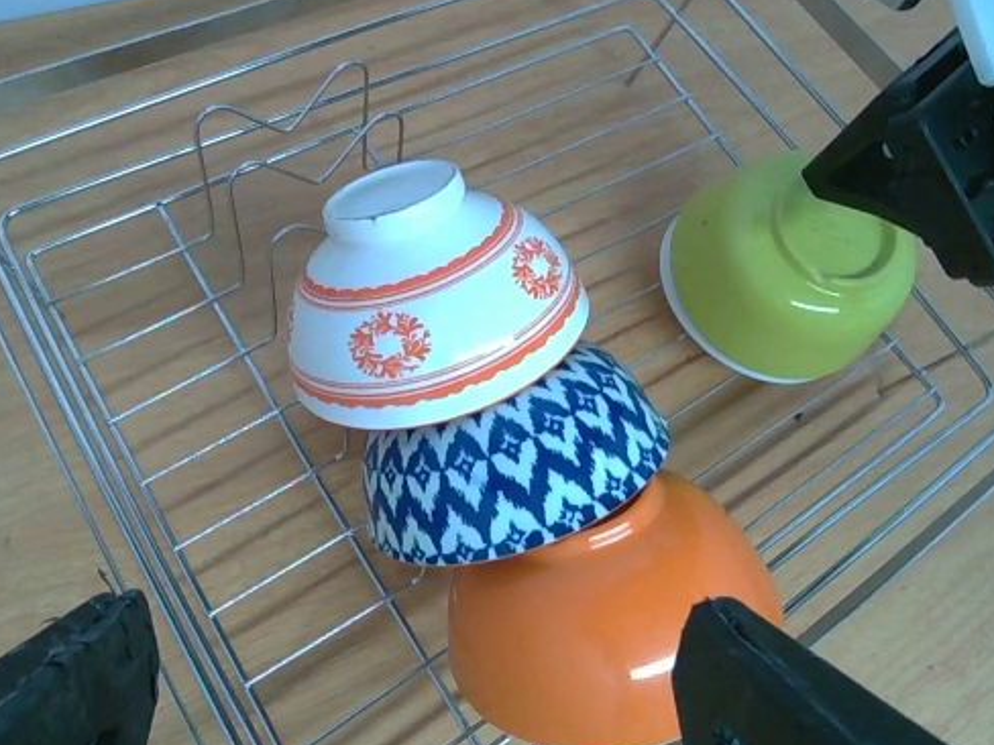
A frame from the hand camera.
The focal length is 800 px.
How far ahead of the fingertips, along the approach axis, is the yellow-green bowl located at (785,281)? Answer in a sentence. It's 25.5 centimeters.
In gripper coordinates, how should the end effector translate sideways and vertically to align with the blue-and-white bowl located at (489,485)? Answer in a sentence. It's 2.2 centimeters right and 7.0 centimeters down in the gripper's frame.
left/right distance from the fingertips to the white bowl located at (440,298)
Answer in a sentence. It's 0.7 centimeters right.
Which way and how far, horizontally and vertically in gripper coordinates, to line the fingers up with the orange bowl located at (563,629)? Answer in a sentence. The alignment correction needed for the orange bowl located at (563,629) in the end effector's frame is 4.3 centimeters right and 10.4 centimeters down.
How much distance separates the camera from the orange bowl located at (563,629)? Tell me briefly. Approximately 23.7 centimeters.
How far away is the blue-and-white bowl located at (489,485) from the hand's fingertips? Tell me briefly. 15.2 centimeters away.
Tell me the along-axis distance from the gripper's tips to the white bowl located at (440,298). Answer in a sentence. It's 16.0 centimeters.
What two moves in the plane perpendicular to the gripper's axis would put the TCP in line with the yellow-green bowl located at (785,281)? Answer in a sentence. In gripper coordinates, pointing the fingers straight at the yellow-green bowl located at (785,281) calls for a shift of 15.8 centimeters right and 4.8 centimeters down.
